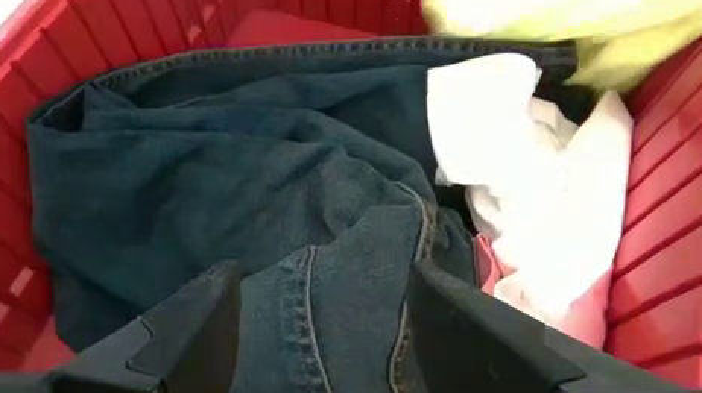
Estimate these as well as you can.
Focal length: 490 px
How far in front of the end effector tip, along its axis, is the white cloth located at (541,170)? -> 23 cm.
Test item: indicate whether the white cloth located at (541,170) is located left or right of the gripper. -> Right.
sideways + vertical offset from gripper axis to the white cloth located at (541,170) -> Right: 17 cm, down: 4 cm.
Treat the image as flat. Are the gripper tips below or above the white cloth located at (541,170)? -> Below.
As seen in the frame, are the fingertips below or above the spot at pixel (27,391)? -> Above.
